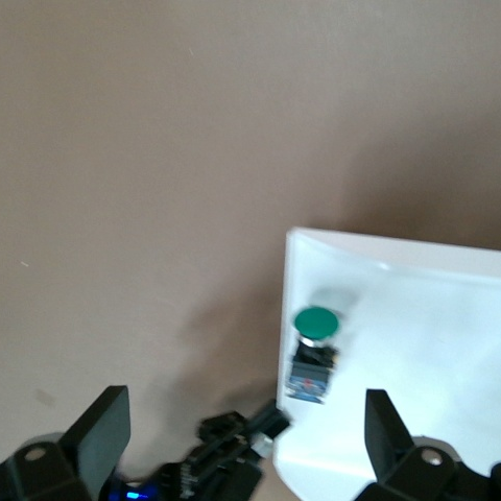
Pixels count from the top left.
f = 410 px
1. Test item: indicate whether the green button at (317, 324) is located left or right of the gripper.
right
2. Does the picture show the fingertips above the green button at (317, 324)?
no
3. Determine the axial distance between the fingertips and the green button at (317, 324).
roughly 16.2 centimeters
